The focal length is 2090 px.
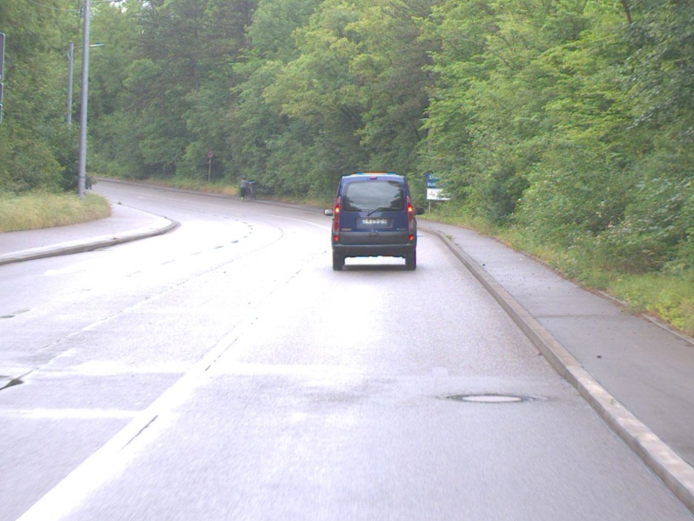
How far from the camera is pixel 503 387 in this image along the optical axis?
17269 millimetres

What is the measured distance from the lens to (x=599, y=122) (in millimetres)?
48249

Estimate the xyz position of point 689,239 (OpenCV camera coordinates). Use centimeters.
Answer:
(526, -32, 3194)

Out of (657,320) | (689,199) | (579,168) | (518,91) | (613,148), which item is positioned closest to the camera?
(657,320)

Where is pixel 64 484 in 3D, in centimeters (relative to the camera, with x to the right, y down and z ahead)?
(-151, 119, 1126)

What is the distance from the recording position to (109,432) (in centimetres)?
1371

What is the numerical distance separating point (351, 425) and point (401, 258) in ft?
81.9

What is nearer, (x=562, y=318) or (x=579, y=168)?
(x=562, y=318)

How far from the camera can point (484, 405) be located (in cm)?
1599

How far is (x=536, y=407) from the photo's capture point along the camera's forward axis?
15263 mm

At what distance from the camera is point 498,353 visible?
818 inches

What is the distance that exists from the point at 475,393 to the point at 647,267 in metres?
16.8

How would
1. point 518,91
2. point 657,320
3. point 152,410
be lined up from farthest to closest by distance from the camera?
1. point 518,91
2. point 657,320
3. point 152,410

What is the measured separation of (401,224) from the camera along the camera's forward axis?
38782 millimetres

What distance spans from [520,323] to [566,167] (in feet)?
88.0

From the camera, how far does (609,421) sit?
14544mm

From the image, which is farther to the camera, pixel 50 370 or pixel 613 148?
pixel 613 148

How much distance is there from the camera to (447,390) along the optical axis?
55.0 feet

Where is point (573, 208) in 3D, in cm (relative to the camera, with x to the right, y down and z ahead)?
(491, -111, 4506)

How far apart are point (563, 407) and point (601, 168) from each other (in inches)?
1100

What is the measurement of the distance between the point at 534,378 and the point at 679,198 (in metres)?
15.2

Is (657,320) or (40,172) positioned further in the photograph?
(40,172)

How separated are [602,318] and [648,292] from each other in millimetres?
3047
